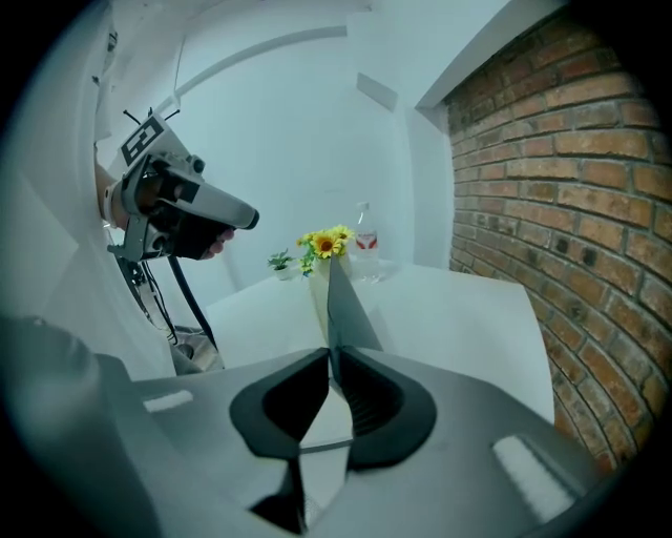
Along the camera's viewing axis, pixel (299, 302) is 43 centimetres out.
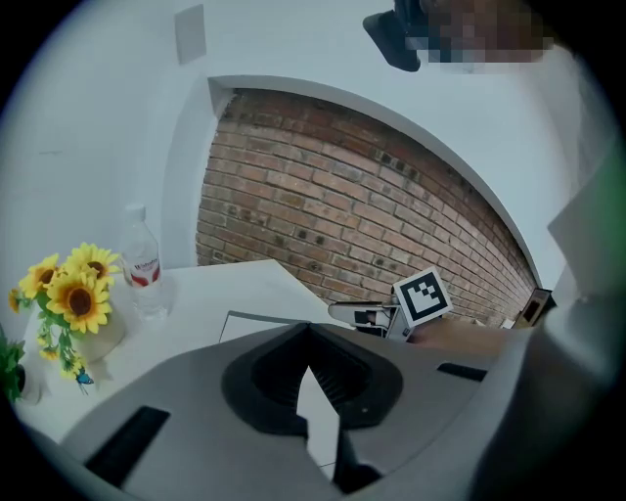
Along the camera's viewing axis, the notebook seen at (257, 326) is 31 centimetres out.
